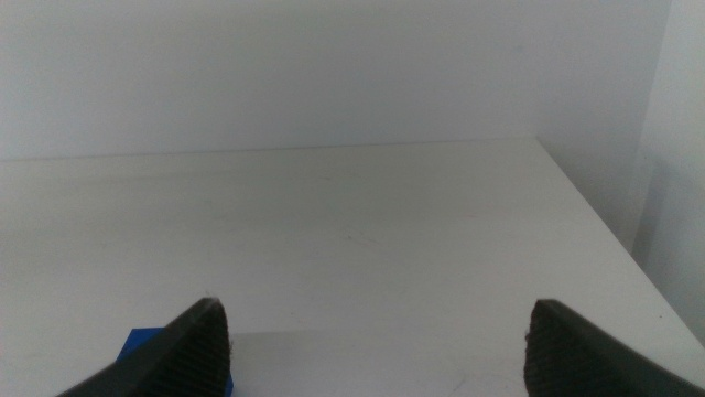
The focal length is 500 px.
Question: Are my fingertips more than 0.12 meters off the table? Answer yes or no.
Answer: yes

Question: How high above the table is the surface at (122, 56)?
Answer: 0.127 meters

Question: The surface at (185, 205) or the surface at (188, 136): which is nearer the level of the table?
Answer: the surface at (185, 205)

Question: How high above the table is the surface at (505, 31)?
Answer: 0.142 meters

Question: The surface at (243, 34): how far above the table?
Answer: 0.148 meters

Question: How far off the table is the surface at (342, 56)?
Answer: 0.119 meters

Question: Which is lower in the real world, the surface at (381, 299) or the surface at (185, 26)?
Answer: the surface at (381, 299)

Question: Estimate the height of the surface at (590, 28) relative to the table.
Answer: 0.142 meters

